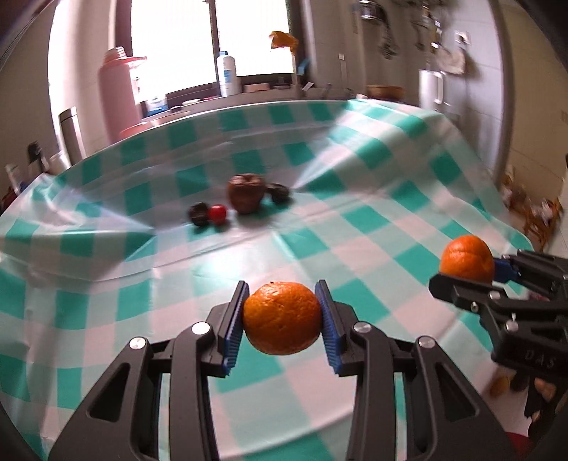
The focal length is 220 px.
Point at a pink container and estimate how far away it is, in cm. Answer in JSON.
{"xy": [117, 117], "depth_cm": 44.5}
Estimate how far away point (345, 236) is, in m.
0.284
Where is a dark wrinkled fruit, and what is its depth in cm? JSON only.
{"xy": [279, 192], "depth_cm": 36.9}
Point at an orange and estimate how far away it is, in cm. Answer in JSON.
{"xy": [283, 312], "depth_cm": 8.9}
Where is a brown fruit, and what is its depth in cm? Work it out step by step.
Location: (245, 189)
Endpoints: (246, 173), (246, 214)
Size in pixels = 214 - 173 = 41 px
Actual size ≈ 6.6 cm
Depth = focal length * actual size / size in pixels = 220 * 6.6 / 41 = 35.4 cm
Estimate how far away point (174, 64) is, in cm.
77.4
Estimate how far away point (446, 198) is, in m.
0.310
